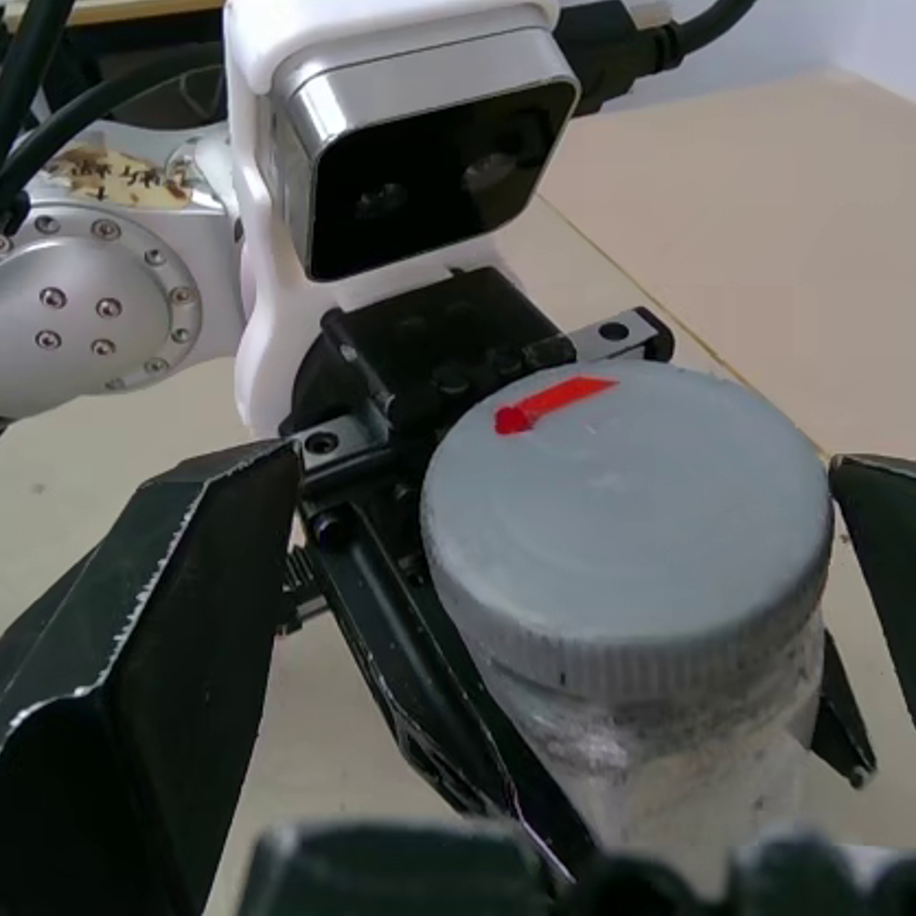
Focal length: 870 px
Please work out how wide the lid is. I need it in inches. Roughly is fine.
approximately 2 in
